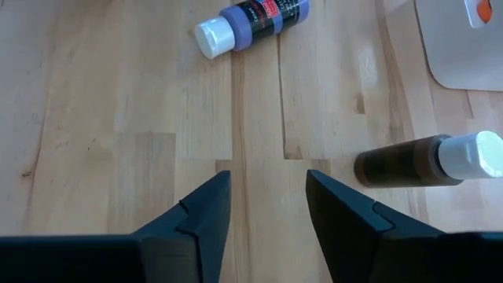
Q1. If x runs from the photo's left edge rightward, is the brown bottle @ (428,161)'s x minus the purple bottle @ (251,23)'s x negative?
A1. no

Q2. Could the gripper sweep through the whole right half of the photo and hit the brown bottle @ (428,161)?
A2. yes

